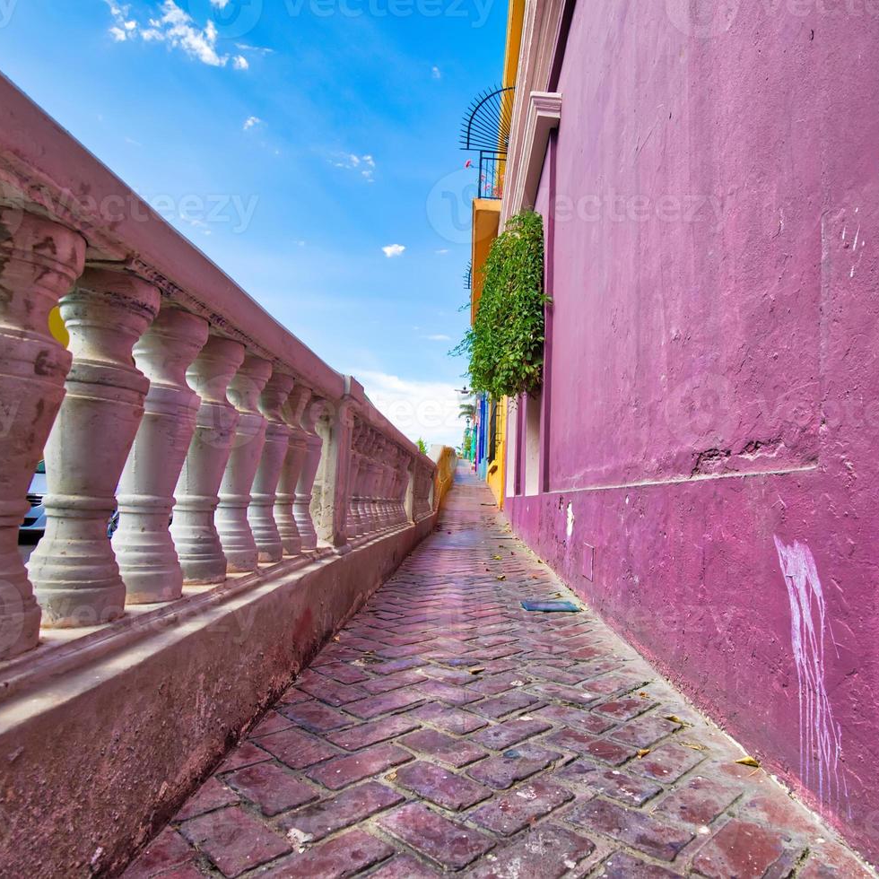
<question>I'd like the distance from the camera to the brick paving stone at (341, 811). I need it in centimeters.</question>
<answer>Estimated at 120.5 centimeters.</answer>
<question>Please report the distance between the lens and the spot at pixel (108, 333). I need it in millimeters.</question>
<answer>Depth: 1142 millimeters.</answer>
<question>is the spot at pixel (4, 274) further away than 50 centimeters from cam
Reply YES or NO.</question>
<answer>YES</answer>
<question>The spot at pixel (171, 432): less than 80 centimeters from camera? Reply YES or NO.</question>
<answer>NO</answer>
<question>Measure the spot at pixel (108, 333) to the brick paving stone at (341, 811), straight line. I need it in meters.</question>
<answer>roughly 0.811 meters</answer>
